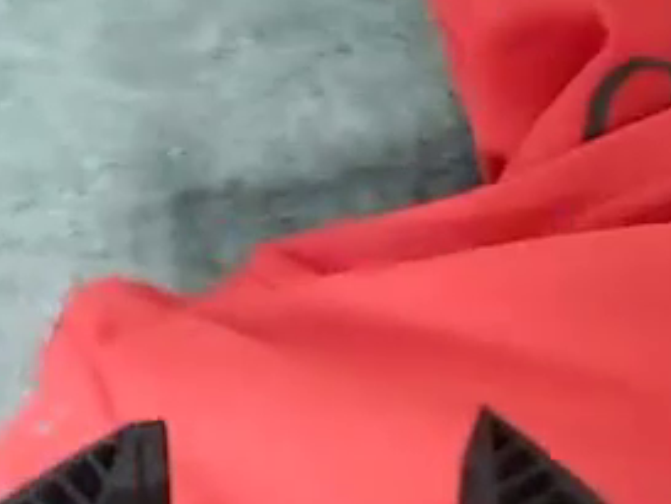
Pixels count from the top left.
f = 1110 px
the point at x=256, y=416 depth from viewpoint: 20.8 centimeters.
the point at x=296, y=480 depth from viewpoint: 21.0 centimeters.
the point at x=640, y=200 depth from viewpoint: 20.5 centimeters.
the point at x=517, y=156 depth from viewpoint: 21.9 centimeters.
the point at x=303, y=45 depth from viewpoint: 22.9 centimeters.
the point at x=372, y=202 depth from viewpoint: 23.0 centimeters.
